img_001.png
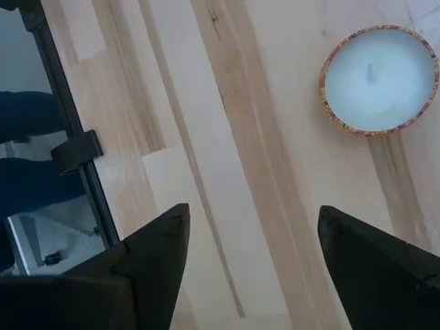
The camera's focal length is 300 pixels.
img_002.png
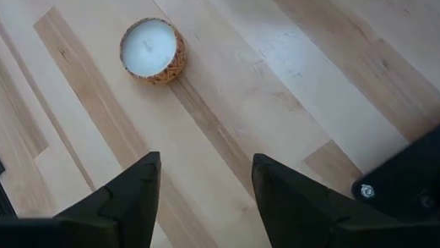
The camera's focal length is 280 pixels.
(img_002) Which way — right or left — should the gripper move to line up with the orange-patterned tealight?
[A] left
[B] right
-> A
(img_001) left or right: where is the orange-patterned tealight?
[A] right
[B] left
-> A
